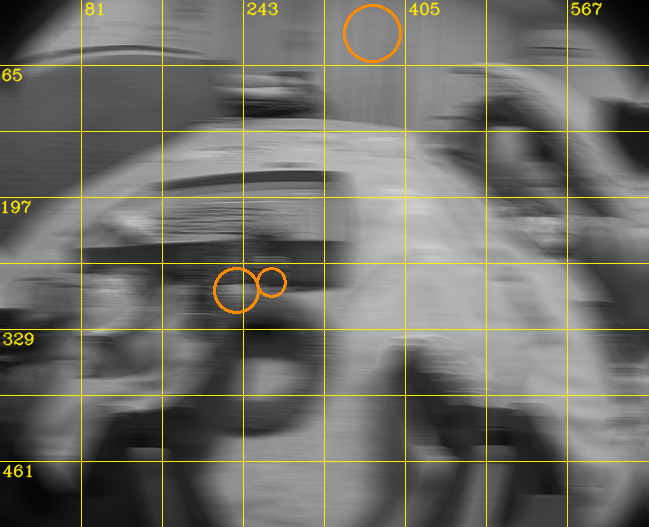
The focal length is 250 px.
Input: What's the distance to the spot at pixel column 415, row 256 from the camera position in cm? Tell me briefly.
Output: Somewhere near 23.9cm.
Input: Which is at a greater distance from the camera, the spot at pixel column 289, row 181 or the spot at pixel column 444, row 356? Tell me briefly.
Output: The spot at pixel column 289, row 181 is the farther one.
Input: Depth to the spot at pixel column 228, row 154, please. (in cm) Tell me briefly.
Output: Around 55.5cm.
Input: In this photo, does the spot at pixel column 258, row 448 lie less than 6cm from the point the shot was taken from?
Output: No.
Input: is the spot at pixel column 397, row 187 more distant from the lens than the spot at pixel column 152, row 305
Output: Yes.
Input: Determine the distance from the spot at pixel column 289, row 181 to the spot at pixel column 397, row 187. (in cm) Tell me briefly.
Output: Close to 18.6cm.
